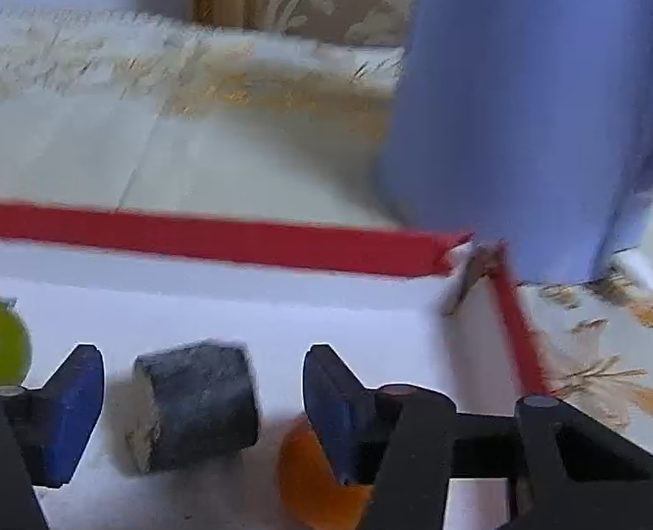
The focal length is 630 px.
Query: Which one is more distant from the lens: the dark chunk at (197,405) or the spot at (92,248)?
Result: the spot at (92,248)
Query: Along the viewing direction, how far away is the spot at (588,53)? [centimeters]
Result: roughly 23.4 centimeters
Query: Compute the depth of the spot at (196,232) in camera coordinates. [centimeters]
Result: roughly 23.4 centimeters
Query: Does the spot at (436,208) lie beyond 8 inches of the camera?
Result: yep
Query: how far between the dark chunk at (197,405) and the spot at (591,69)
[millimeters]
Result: roughly 195 millimeters
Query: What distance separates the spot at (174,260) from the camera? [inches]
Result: roughly 9.3 inches
